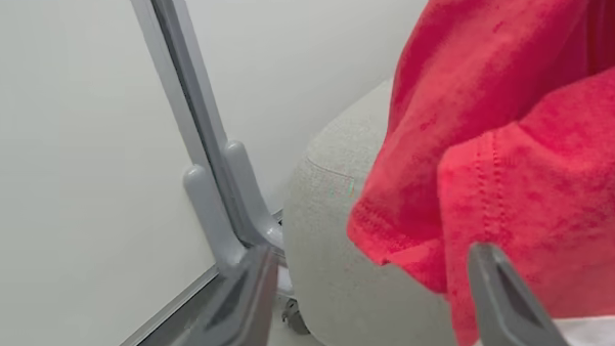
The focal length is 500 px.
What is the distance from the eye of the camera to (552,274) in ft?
0.456

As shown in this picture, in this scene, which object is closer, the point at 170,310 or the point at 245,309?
the point at 245,309

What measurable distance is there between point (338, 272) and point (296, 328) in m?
0.308

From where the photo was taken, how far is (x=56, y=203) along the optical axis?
2.022ft

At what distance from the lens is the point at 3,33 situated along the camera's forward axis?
0.554m

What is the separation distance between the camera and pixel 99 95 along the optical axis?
2.094ft

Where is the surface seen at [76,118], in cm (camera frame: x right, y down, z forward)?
(-26.0, -6.1, 62.2)

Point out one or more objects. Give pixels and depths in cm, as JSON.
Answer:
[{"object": "hanging garment", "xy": [602, 127], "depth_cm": 13.2}]

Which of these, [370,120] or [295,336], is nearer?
[370,120]

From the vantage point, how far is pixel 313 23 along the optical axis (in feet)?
2.922

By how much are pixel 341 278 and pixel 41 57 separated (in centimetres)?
39.6

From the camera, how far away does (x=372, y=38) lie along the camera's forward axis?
3.371 ft

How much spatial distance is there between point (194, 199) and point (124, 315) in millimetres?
186

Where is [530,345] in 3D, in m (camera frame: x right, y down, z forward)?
(0.035, 0.027, 0.072)

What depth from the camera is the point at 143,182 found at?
70.0cm

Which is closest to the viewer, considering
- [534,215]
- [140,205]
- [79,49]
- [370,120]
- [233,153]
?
[534,215]

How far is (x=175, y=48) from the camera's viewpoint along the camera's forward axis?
70.9cm

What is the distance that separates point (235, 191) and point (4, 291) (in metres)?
0.339
